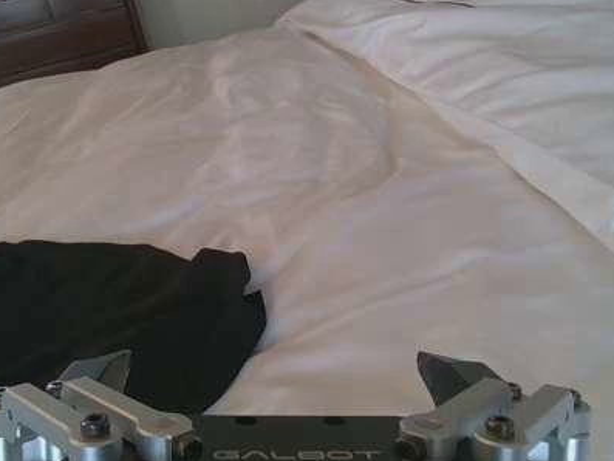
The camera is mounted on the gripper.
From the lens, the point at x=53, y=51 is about 2.913 metres away.
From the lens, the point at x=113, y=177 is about 0.732 metres away.
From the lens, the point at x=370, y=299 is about 0.425 metres away.
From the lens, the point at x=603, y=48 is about 0.551 metres away.
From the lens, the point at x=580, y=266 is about 0.414 metres away.
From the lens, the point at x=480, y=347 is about 0.365 metres away.
